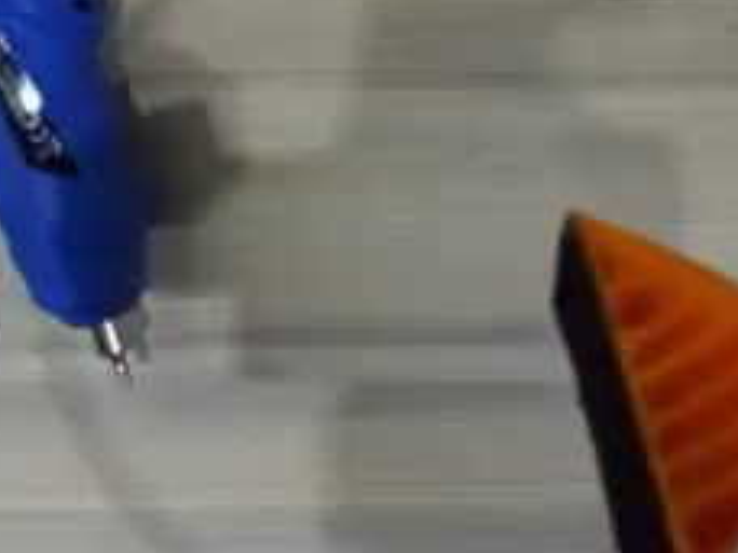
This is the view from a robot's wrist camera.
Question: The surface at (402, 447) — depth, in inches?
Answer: 16.5 inches

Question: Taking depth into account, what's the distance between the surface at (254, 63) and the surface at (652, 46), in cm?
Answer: 13.3 centimeters

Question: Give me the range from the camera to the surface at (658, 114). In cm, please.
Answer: 40.7 centimeters

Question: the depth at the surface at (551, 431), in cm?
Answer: 42.5 centimeters

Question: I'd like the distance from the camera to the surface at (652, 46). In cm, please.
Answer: 40.2 centimeters

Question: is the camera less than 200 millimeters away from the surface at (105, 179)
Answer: no

